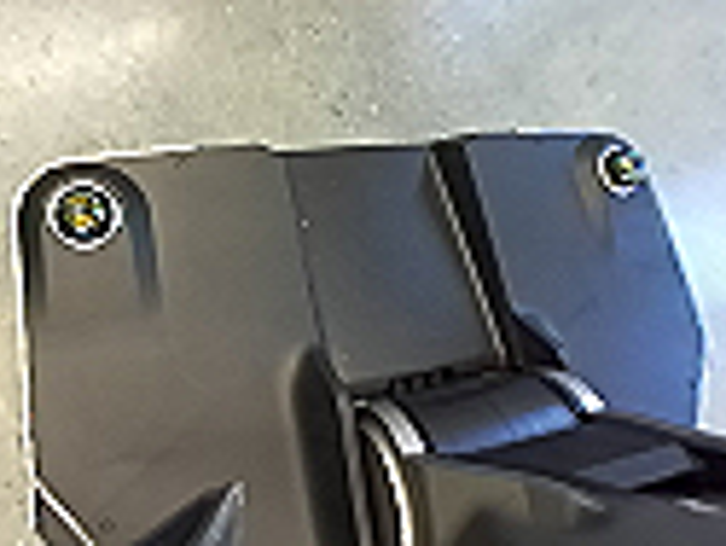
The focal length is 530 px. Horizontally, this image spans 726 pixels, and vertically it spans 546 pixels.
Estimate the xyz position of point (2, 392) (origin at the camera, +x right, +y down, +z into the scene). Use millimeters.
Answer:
(-448, 149, 617)

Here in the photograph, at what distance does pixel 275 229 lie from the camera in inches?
18.02

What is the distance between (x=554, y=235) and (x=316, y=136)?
41.9 cm

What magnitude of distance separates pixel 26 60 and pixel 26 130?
0.355 feet

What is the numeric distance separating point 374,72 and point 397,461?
0.701 m

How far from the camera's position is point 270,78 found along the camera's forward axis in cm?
81.3

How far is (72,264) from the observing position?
39.5cm

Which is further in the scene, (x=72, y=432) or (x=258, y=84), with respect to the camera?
(x=258, y=84)

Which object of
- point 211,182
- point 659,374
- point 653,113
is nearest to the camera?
point 211,182

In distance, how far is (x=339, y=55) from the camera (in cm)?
86.1

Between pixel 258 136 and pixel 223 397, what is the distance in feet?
1.630

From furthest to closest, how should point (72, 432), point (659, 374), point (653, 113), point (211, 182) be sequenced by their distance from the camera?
point (653, 113), point (659, 374), point (211, 182), point (72, 432)

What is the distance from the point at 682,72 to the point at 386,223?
3.024 feet

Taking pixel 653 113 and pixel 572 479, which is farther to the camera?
pixel 653 113

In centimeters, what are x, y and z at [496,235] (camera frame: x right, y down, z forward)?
(13.1, -3.8, 53.9)

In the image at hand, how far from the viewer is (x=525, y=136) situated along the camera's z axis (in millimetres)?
586

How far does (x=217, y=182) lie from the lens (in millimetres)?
453

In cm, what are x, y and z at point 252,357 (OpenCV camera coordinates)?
(-9.0, 6.8, 41.9)

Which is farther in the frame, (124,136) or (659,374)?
(124,136)

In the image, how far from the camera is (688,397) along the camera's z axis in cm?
57.4

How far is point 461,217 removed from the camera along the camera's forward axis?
0.561m

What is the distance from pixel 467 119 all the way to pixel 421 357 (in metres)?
0.571

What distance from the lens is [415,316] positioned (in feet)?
1.683
